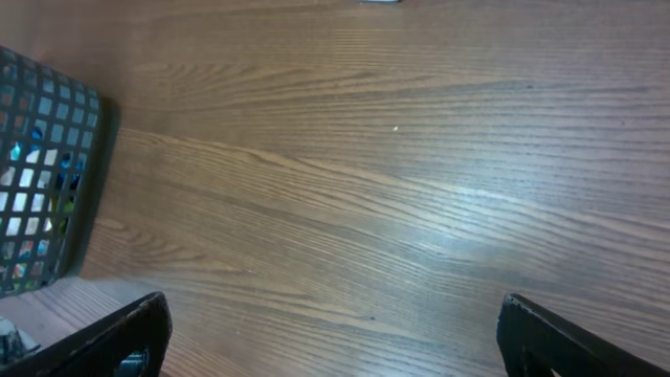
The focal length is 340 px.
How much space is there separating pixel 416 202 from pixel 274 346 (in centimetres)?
25.2

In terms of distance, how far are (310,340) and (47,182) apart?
473mm

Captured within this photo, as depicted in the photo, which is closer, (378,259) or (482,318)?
(482,318)

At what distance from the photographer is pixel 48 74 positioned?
1.653ft

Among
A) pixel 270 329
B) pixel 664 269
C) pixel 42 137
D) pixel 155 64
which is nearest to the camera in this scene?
pixel 664 269

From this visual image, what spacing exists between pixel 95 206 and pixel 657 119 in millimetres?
779

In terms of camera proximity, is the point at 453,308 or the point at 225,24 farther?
the point at 225,24

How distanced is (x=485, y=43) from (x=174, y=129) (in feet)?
1.52

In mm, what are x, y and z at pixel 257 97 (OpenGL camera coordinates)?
(-107, 127, -485)

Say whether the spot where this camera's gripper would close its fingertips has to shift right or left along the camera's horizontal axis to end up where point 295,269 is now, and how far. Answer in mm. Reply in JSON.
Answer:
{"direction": "left", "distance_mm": 45}

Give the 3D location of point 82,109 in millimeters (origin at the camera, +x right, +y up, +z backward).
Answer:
(-409, 127, -550)

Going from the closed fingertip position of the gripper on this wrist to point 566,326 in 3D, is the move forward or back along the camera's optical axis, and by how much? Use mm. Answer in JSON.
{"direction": "back", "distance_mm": 23}

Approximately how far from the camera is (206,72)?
53.2cm

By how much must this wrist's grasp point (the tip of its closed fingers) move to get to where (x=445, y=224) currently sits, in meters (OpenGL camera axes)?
(0.121, -0.005, -0.266)

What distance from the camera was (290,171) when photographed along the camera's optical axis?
0.45m

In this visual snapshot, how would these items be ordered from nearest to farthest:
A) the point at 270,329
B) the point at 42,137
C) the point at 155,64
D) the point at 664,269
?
the point at 664,269 → the point at 270,329 → the point at 42,137 → the point at 155,64

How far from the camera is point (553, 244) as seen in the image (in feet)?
1.05

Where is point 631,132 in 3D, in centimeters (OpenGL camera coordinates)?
(27.2, 4.9, -30.5)

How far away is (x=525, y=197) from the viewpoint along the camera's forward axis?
0.33m

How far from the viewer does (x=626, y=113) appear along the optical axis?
0.31 meters

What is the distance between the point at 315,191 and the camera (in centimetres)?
42.9

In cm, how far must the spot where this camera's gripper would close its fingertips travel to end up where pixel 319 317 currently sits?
33.6

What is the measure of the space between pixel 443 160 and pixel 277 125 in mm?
224

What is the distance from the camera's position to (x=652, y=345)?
0.28m

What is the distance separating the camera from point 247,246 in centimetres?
46.1

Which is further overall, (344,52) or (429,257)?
(344,52)

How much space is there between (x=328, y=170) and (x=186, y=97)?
0.933 feet
